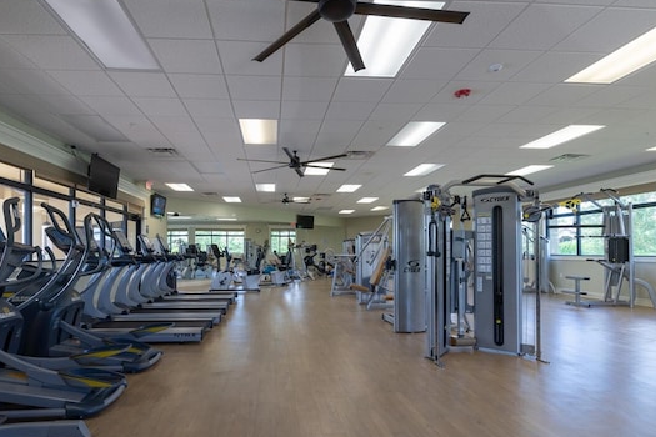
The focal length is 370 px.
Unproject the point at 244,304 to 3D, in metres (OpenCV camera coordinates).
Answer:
(-1.75, 1.80, 7.67)

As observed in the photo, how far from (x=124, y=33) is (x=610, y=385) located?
196 inches

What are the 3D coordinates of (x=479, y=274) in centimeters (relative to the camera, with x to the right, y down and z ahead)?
(171, 63, 416)

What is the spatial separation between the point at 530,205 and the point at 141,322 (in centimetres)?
503

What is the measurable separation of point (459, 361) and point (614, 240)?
6053 mm

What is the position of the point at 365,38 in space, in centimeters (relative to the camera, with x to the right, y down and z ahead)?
(33, -158, 329)

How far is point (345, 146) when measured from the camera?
640 centimetres

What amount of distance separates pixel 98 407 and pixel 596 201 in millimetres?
10294

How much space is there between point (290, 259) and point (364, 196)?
3865mm

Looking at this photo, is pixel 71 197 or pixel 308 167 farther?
pixel 308 167

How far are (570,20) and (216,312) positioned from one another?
5455mm

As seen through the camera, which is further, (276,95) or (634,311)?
(634,311)

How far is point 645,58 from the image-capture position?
359 centimetres

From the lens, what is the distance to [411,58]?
11.4 ft

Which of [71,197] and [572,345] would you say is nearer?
[572,345]

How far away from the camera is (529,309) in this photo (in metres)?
7.24

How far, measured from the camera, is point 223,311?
6146mm

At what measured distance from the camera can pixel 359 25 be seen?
3.07 meters

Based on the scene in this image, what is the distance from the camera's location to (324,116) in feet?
16.3

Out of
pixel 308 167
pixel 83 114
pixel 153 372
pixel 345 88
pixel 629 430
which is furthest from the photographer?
pixel 308 167

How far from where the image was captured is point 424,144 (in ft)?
20.5

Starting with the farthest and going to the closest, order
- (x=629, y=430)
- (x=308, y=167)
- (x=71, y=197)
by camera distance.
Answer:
(x=308, y=167) → (x=71, y=197) → (x=629, y=430)

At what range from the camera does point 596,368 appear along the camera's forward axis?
11.2 ft
